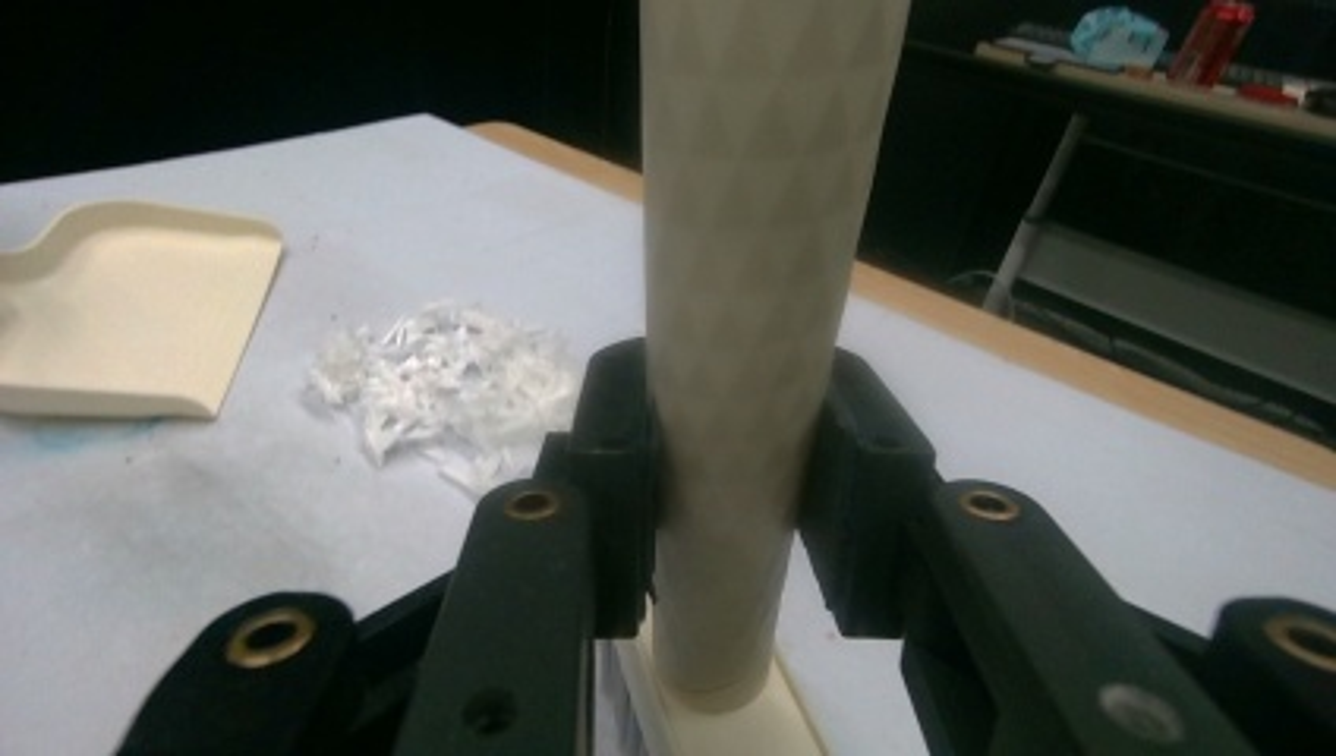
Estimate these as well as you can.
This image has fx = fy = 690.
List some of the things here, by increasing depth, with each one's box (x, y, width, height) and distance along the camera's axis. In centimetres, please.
shredded white paper pile: [309, 302, 268, 193], 34.8 cm
beige dustpan: [0, 202, 280, 214], 36.7 cm
light blue plastic bag: [1071, 6, 98, 63], 104.9 cm

